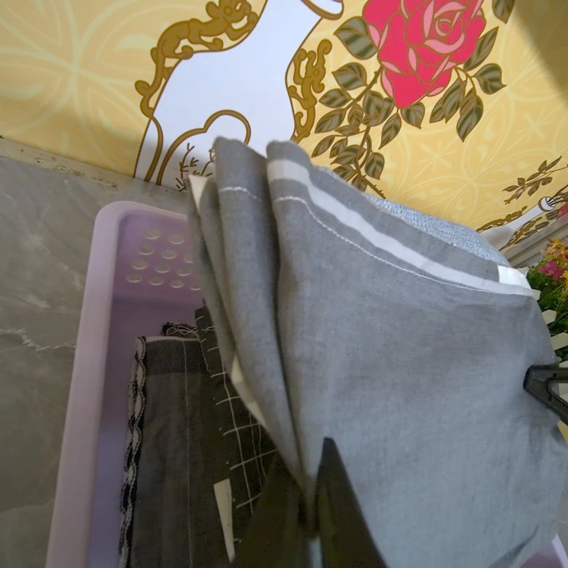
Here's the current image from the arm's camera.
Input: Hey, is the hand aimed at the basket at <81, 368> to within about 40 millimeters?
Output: Nope
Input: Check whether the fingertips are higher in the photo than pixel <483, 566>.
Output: Yep
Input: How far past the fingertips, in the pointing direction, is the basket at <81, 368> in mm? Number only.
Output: 36
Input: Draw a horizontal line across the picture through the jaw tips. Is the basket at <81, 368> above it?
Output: Yep
